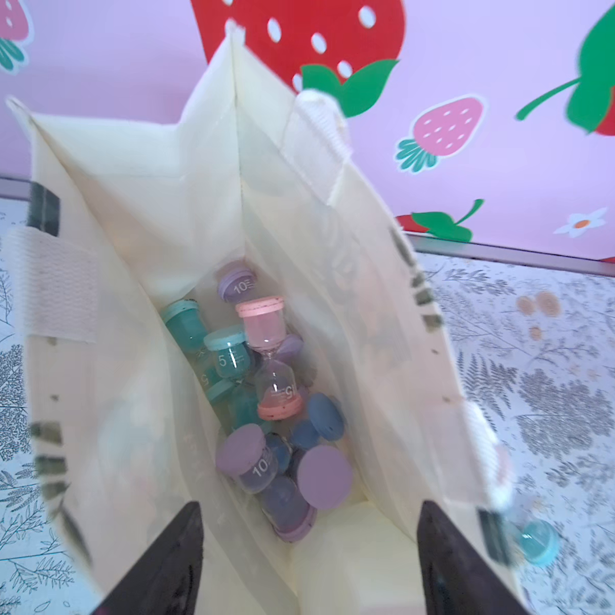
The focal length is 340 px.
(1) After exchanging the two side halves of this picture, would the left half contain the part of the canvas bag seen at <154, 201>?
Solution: no
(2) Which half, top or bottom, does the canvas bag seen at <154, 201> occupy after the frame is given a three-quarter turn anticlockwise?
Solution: top
